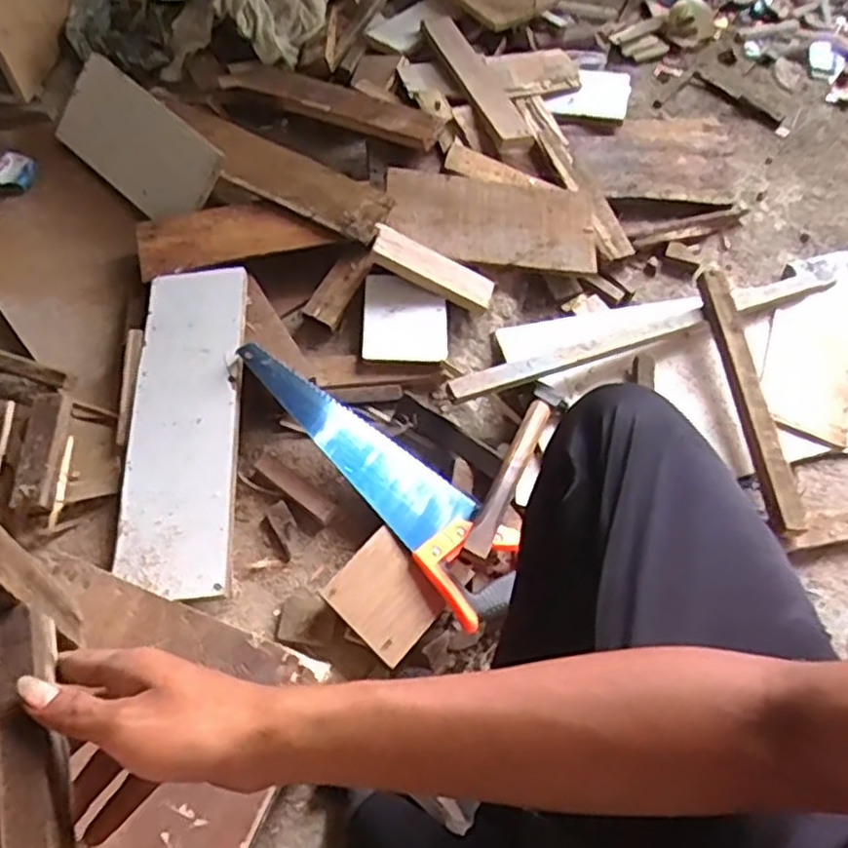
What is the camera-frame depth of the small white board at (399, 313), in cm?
90.5
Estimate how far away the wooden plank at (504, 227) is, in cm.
97.7
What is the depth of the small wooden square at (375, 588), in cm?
73.8
